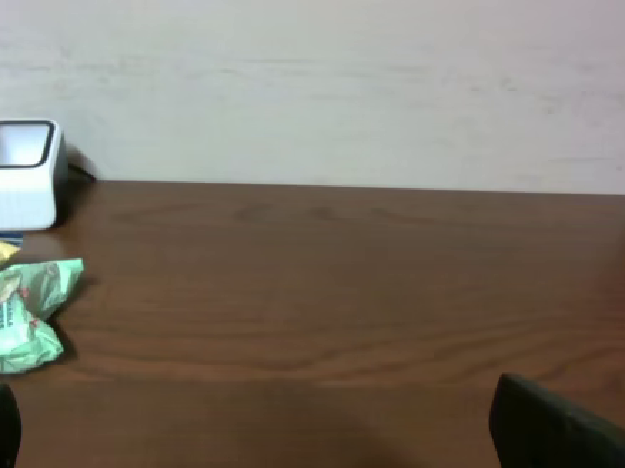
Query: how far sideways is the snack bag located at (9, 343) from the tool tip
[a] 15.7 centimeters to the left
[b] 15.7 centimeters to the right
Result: a
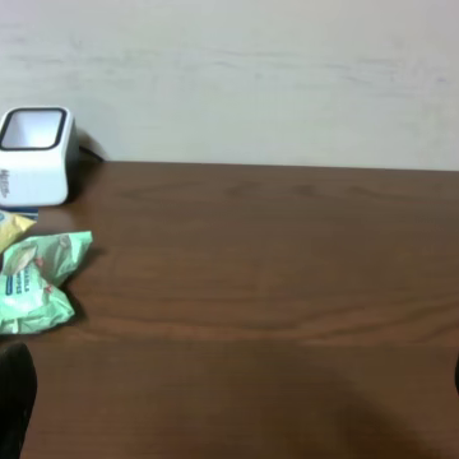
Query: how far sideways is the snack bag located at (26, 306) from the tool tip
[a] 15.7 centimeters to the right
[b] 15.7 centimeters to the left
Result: b
